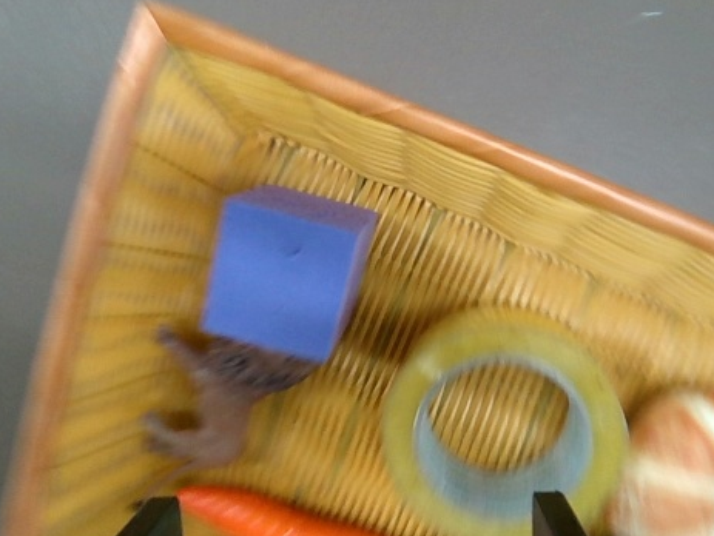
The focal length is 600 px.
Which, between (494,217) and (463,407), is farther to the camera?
(463,407)

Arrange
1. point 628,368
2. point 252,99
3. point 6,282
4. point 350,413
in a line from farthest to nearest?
point 6,282
point 350,413
point 628,368
point 252,99

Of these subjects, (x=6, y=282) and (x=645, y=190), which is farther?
(x=6, y=282)

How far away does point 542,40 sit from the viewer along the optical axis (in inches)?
11.60

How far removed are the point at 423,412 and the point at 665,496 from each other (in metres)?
0.118

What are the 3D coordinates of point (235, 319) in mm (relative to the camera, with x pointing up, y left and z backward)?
(-23, 53, -267)

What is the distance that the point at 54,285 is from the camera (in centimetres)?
35.5

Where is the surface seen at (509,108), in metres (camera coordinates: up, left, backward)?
(0.081, -0.078, -0.300)

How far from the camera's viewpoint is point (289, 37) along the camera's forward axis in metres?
0.317

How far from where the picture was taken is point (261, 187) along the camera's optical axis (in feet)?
0.984

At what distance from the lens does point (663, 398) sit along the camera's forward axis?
28.2 cm

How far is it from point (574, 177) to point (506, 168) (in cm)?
2.7

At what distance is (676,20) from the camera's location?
0.928 ft

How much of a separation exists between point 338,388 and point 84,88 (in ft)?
0.710

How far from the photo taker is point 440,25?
0.992ft

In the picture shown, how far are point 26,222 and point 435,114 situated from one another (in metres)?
0.252

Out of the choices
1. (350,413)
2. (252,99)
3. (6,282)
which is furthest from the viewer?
(6,282)

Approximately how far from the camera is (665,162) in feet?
0.950

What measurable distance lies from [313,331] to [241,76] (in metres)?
0.113

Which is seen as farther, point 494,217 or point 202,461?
point 202,461

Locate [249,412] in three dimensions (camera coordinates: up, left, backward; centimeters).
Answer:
(-7.6, 5.7, -31.8)

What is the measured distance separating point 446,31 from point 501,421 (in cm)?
20.6

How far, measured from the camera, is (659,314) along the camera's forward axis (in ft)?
0.963
